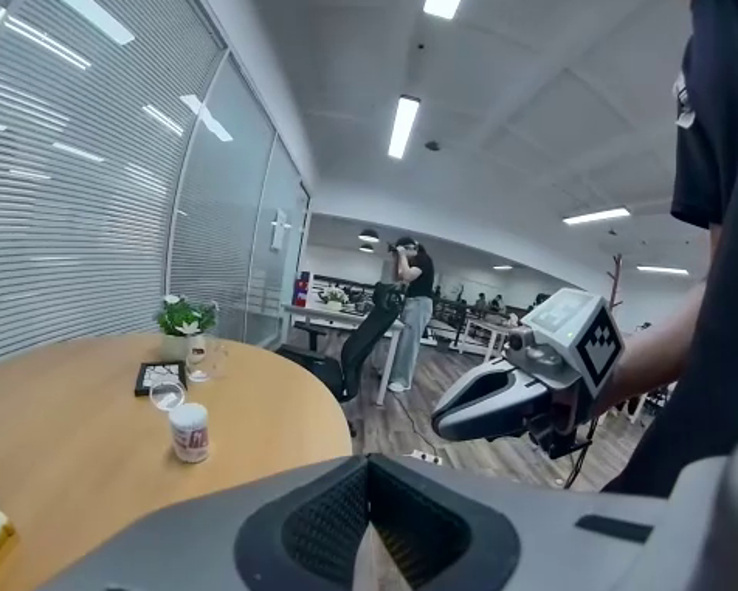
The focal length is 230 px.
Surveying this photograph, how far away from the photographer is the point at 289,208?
3014 millimetres

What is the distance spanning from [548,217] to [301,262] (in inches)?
185.26

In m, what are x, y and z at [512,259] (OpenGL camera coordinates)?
(2.694, 0.739, -4.086)

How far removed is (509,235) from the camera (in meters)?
4.03

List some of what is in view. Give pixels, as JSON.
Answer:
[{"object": "clear lid", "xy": [169, 394]}]

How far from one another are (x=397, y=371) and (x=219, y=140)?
97.54 inches

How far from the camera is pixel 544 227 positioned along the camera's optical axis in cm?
396.3

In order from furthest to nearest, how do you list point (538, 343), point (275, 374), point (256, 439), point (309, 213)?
point (309, 213), point (275, 374), point (256, 439), point (538, 343)

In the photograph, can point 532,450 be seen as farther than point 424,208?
No

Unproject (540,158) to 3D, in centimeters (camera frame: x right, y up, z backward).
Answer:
(229.5, 193.2, -263.6)

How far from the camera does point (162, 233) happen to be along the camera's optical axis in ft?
3.30

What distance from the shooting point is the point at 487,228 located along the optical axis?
4.03 meters

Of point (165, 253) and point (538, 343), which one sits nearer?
point (538, 343)

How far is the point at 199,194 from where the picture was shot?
1257 mm

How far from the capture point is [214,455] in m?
0.26

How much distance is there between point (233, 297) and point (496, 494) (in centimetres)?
226.8

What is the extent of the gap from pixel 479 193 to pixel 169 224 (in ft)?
14.67

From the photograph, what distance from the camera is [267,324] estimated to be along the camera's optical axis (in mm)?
2888
